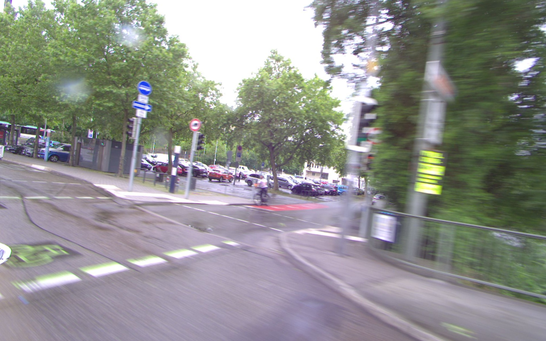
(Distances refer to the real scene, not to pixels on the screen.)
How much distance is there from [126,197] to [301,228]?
6862 millimetres

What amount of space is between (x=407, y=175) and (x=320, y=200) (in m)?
25.7

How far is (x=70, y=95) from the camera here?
763 inches

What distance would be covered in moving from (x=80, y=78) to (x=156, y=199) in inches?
449

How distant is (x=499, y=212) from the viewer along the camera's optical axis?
270 inches

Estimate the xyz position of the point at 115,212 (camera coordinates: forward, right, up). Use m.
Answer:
(7.86, -4.45, -0.94)

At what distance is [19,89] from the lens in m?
24.9

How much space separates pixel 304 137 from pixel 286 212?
19374 mm

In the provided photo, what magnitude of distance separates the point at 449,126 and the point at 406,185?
1.90 metres

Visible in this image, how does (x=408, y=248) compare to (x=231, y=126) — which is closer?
(x=408, y=248)

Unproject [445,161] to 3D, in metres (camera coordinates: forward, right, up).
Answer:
(7.14, 4.37, 0.41)

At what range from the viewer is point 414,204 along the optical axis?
18.8 ft

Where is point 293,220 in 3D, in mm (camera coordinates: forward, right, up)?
(12689, 886, -1847)

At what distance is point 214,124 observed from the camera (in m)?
30.8

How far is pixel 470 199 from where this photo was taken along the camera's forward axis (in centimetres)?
679

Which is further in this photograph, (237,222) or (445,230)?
(237,222)

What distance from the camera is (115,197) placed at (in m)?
10.9

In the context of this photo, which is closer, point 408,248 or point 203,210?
point 408,248

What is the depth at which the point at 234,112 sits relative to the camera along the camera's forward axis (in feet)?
91.0

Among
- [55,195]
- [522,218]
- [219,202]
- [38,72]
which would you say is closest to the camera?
[522,218]

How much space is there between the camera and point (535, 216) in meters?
6.52

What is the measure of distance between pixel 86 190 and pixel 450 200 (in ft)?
42.5

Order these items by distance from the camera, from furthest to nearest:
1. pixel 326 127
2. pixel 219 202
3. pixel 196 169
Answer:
1. pixel 196 169
2. pixel 326 127
3. pixel 219 202
